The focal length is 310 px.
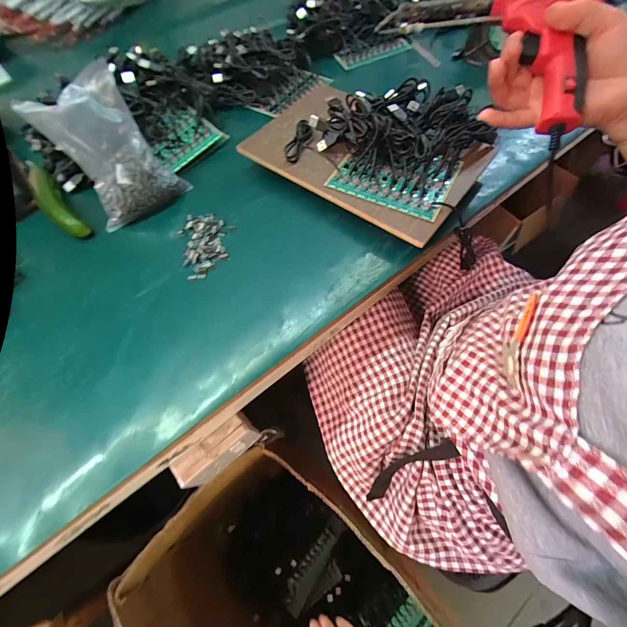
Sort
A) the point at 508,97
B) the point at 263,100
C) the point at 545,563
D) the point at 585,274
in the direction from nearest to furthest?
1. the point at 585,274
2. the point at 545,563
3. the point at 508,97
4. the point at 263,100

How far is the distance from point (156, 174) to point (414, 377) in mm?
437

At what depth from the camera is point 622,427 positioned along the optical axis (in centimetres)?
14.0

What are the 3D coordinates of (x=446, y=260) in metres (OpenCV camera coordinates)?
(0.223, -0.088, 0.517)

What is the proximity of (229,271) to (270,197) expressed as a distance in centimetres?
13.4

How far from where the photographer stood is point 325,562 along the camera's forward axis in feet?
2.420

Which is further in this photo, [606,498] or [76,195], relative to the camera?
[76,195]

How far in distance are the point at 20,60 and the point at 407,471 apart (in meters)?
1.054

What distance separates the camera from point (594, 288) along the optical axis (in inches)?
7.38

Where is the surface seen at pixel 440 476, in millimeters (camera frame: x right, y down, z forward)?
(138, 177, 336)

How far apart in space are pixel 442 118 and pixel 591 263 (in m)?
0.285

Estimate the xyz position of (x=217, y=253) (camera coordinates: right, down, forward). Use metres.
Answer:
(-0.122, -0.076, 0.391)

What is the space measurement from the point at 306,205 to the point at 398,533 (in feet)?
1.374

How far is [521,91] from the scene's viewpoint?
308 mm

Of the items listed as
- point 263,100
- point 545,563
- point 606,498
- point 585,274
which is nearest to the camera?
point 606,498

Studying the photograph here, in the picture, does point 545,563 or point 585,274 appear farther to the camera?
point 545,563

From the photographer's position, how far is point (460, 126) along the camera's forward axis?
1.284 feet

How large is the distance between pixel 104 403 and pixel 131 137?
13.30 inches

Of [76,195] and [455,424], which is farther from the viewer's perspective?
[76,195]

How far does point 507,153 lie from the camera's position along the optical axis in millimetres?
420

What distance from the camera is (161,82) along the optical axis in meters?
0.476

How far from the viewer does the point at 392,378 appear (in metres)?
0.387

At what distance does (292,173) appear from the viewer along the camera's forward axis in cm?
40.7
